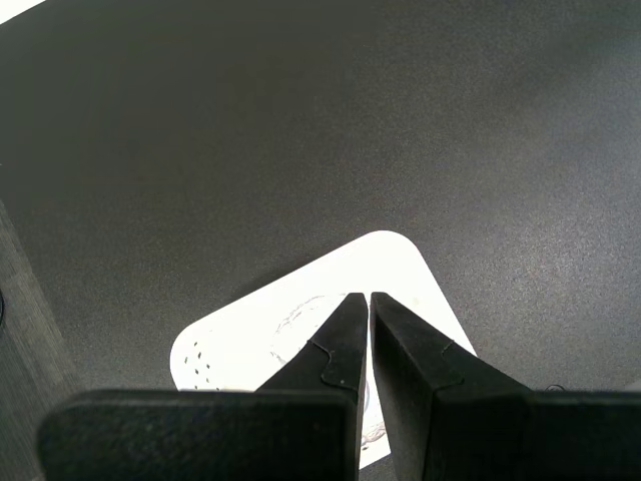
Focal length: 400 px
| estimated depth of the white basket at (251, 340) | 31.8 centimeters. |
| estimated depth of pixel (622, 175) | 32.8 centimeters. |
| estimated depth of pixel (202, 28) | 36.4 centimeters. |
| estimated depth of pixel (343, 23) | 36.1 centimeters. |
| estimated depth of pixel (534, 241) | 32.1 centimeters. |
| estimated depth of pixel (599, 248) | 31.8 centimeters. |
